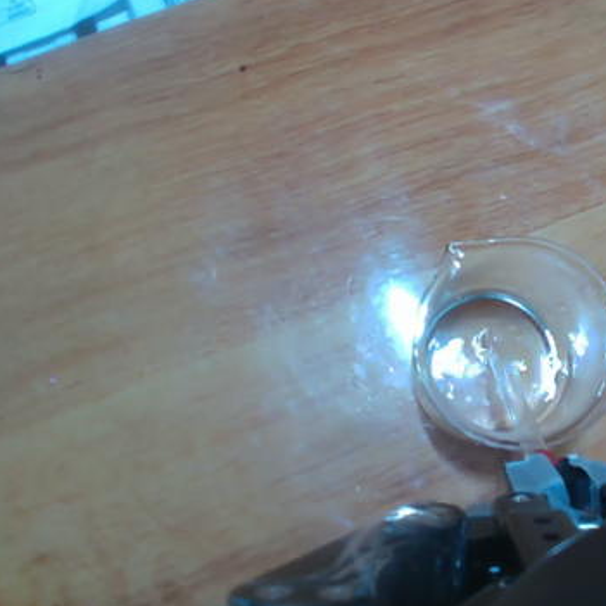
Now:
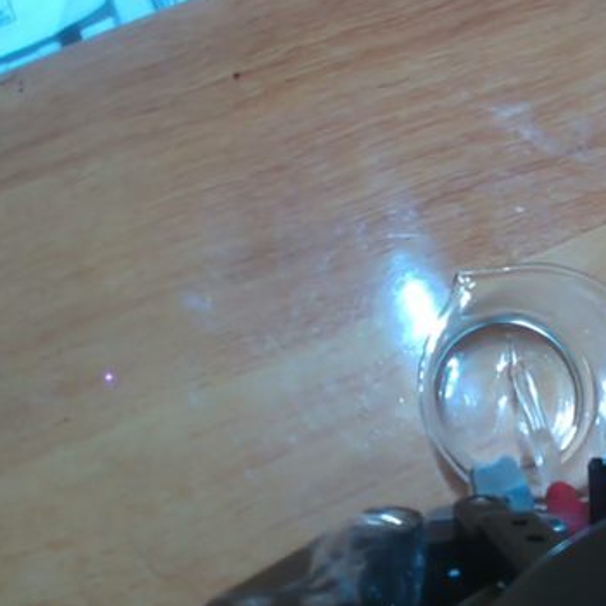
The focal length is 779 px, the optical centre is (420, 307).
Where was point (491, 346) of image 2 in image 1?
[474, 320]
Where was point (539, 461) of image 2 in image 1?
[514, 423]
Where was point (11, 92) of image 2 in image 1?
[29, 78]
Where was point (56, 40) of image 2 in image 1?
[72, 32]
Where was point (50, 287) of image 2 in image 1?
[65, 260]
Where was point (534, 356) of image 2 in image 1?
[514, 330]
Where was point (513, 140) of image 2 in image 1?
[498, 134]
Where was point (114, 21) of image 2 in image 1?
[128, 15]
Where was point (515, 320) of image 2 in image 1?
[498, 295]
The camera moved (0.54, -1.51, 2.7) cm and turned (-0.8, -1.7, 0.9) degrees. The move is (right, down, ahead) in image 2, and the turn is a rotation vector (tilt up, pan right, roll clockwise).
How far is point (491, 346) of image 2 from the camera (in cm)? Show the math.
In image 1: (474, 320)
Lens distortion: small
Without the rotation = (474, 320) rotated by (0.8, 1.7, -0.9) degrees = (497, 308)
Shift in y = 308 - 346 = -38 px
Pixels from centre = 308 - 307 = 1 px
Depth = (focal length * move down - pixels from centre * move ahead) / shift = (779 * (-1.51) - 1 * 2.7) / (-38) = (-1176.29 - 2.7) / (-38) = -1178.99 / (-38) = 31.0 cm
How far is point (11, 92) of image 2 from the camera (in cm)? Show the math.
In image 1: (29, 78)
Lens distortion: small
Without the rotation = (29, 78) rotated by (0.8, 1.7, -0.9) degrees = (52, 75)
Shift in x = 52 - 11 = 41 px
Pixels from centre = 52 - 420 = -368 px
Depth = (focal length * move right - pixels from centre * move ahead) / shift = (779 * 0.54 - (-368) * 2.7) / 41 = (420.66 - (-993.6)) / 41 = 1414.26 / 41 = 34.5 cm
